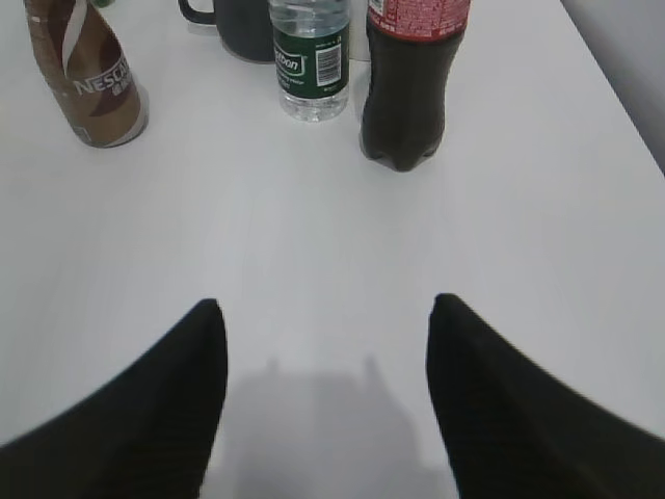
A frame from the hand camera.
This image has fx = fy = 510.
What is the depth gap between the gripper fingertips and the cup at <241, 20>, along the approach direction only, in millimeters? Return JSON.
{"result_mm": 359}

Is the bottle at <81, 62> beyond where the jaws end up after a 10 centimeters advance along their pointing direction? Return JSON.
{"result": true}

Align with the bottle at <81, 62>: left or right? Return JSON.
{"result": "left"}

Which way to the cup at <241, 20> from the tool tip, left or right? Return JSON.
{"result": "left"}

